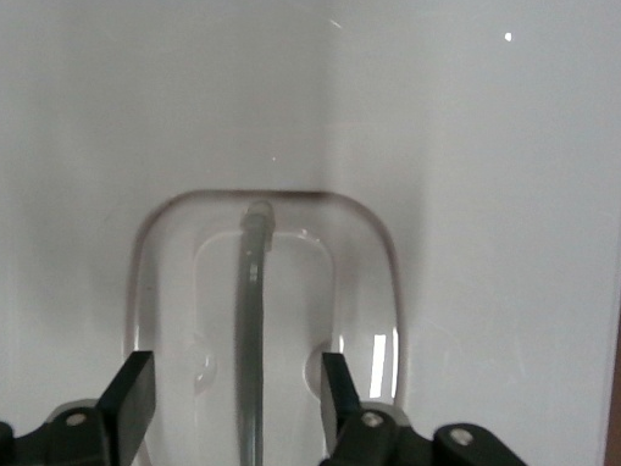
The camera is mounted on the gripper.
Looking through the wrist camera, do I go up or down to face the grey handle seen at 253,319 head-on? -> up
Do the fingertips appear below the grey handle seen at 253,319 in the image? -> yes
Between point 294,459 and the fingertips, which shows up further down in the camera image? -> point 294,459
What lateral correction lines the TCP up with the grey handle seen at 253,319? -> right: 0.006 m
